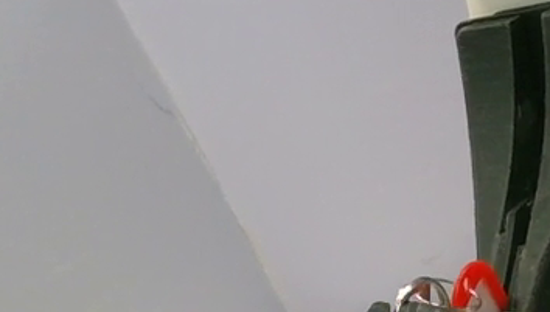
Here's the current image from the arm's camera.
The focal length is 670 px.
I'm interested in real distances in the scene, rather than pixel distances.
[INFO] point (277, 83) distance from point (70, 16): 10.1 in
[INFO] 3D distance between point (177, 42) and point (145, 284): 12.7 in
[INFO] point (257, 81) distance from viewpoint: 36.4 in
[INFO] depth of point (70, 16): 36.0 in
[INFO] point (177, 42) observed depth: 37.9 in
